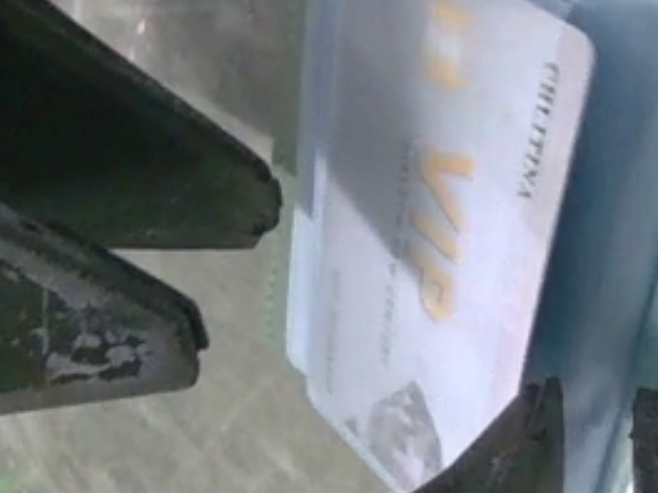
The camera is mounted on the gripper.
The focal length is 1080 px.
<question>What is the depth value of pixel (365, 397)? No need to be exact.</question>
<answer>18cm</answer>
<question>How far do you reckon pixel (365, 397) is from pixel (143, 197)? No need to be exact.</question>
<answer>5cm</answer>
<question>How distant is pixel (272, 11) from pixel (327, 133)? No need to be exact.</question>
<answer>3cm</answer>
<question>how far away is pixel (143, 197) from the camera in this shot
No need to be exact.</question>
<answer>19cm</answer>
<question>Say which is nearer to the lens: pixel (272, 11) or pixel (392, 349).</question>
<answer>Pixel (392, 349)</answer>
